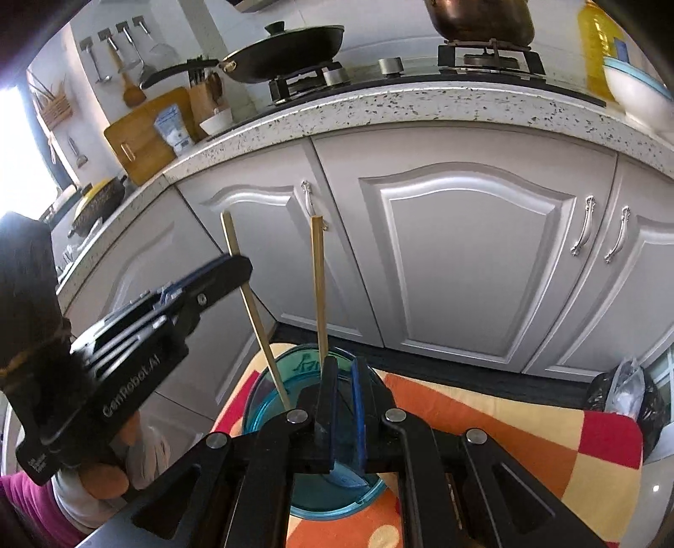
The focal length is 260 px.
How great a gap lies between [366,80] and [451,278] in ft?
1.267

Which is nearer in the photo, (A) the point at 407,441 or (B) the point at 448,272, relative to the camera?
(A) the point at 407,441

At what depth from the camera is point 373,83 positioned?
0.913 feet

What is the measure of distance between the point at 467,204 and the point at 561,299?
0.897 feet

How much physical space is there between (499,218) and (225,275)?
1.188 feet

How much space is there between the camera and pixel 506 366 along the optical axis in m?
0.620

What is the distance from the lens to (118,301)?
46.5 centimetres

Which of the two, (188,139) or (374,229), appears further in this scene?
(188,139)

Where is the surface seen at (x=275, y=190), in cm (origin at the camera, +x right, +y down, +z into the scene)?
(-12.2, -20.6, 45.1)

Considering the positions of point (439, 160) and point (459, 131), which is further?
point (439, 160)

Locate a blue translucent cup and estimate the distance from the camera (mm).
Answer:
(270, 405), 192 mm

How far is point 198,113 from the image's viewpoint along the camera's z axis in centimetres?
65.6

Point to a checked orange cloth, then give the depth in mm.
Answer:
(506, 439), 206 mm

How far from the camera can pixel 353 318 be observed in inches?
29.61

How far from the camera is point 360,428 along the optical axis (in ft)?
0.248

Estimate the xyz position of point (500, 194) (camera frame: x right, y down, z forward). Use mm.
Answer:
(220, -143, 284)

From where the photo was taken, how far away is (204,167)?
42.9 cm

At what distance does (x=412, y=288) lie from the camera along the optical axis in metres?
0.535

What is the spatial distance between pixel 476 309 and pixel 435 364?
1.025 ft
